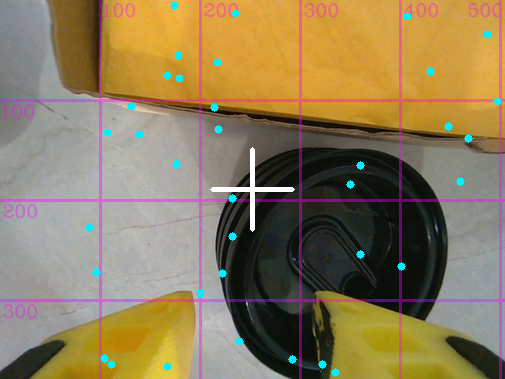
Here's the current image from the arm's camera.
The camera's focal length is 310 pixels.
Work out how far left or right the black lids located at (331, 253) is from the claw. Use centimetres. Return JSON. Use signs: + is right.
{"right_cm": 4.1}
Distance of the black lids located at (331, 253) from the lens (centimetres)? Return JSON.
{"result_cm": 16.0}
